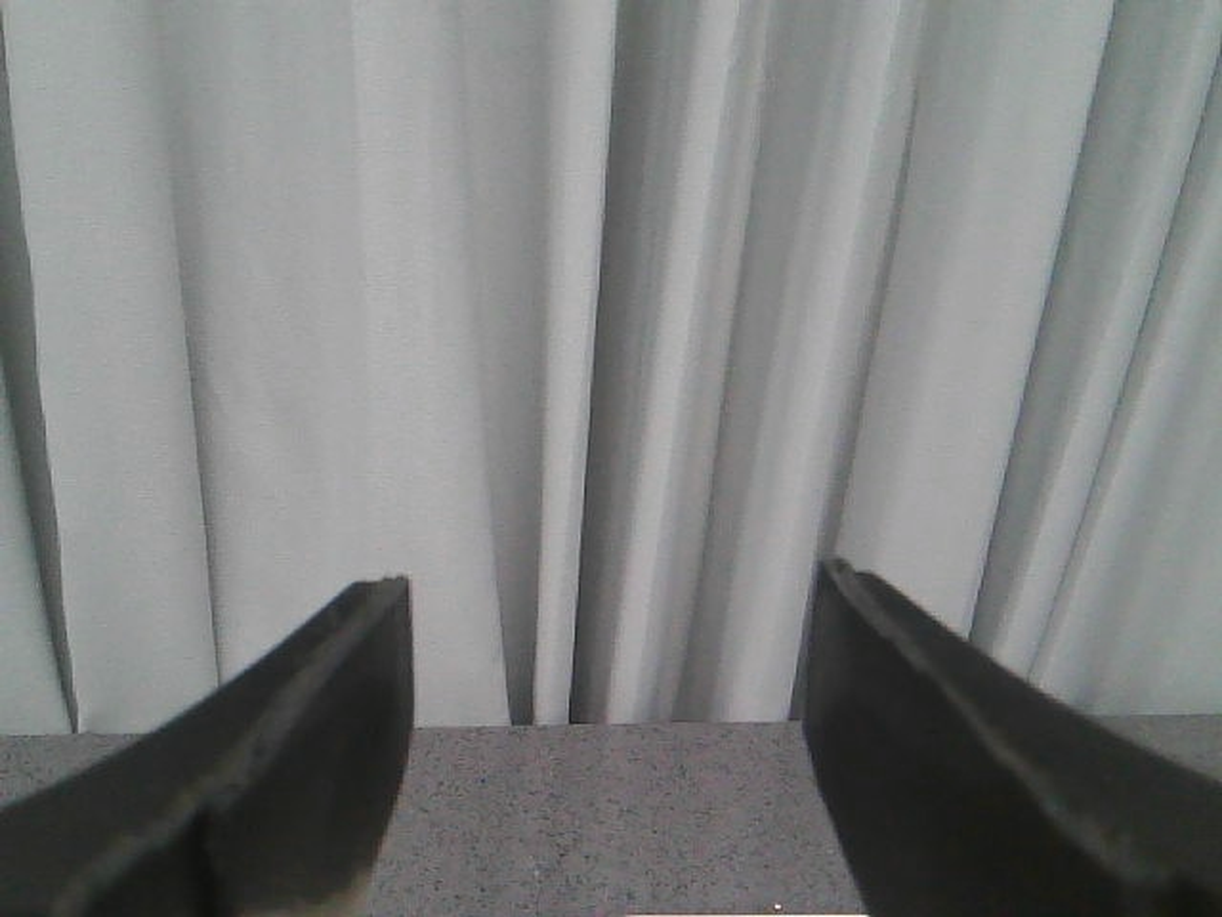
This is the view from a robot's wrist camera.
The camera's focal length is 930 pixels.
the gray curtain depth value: 59.5 cm
